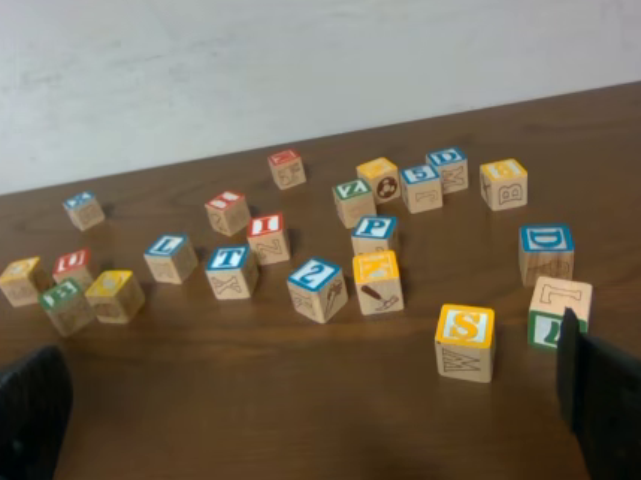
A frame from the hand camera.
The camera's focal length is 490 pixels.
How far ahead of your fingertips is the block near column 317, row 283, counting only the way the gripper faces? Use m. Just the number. 0.209
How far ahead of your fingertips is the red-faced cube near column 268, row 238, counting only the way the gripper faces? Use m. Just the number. 0.283
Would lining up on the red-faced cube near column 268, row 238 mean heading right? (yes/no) no
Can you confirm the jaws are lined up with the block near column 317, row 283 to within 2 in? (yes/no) no
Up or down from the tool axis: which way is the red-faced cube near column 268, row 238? down
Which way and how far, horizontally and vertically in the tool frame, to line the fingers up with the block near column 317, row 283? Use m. 0.005 to the right, 0.113 down
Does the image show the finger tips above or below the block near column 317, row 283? below
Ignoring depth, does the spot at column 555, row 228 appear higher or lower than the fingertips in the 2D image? higher
